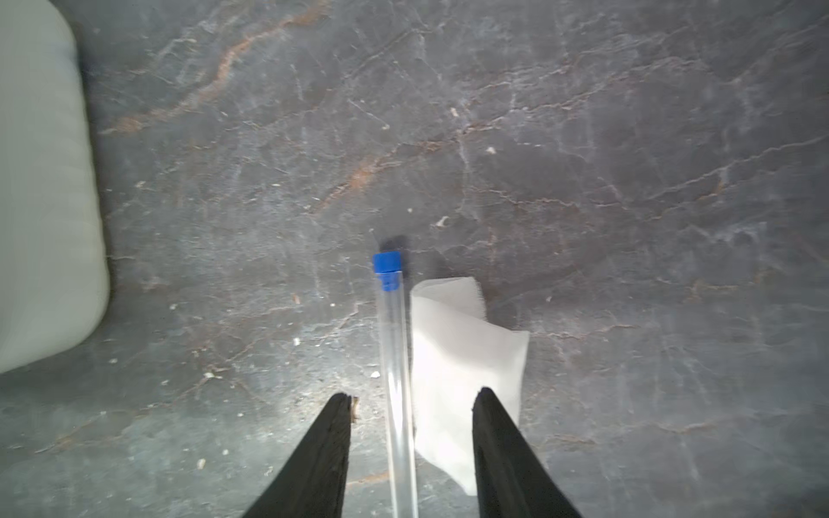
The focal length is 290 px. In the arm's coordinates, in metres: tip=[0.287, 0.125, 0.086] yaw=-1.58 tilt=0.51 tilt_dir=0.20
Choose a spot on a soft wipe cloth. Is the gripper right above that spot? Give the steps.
Soft wipe cloth: pixel (467, 355)
Where the gripper would land: (424, 348)
Error right in the image ≈ 0.025 m
Error up in the image ≈ -0.002 m
Image right, in the arm's axes = (cos(yaw), sin(yaw)) = (cos(-1.58), sin(-1.58)) = (-0.009, -1.000)
Image up, in the arm's axes = (-sin(yaw), cos(yaw)) = (1.000, -0.009)
Move = error right × image right + error up × image up = 0.025 × (-0.009, -1.000) + (-0.002) × (1.000, -0.009) = (-0.002, -0.025) m
New position = tip + move = (0.287, 0.125) + (-0.002, -0.025) = (0.285, 0.100) m
Distance to move = √((-0.002)² + (-0.025)²) = 0.025 m
Lined up (within 0.02 m)? 0.025 ≥ 0.02, so no
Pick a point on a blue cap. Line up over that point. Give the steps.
Blue cap: pixel (387, 260)
Where the gripper would land: (424, 348)
Error right in the image ≈ -0.022 m
Error up in the image ≈ 0.049 m
Image right, in the arm's axes = (cos(yaw), sin(yaw)) = (cos(-1.58), sin(-1.58)) = (-0.009, -1.000)
Image up, in the arm's axes = (-sin(yaw), cos(yaw)) = (1.000, -0.009)
Move = error right × image right + error up × image up = -0.022 × (-0.009, -1.000) + 0.049 × (1.000, -0.009) = (0.049, 0.022) m
New position = tip + move = (0.287, 0.125) + (0.049, 0.022) = (0.336, 0.147) m
Distance to move = √(0.049² + 0.022²) = 0.054 m
Lined up already (within 0.02 m)? 0.054 ≥ 0.02, so no
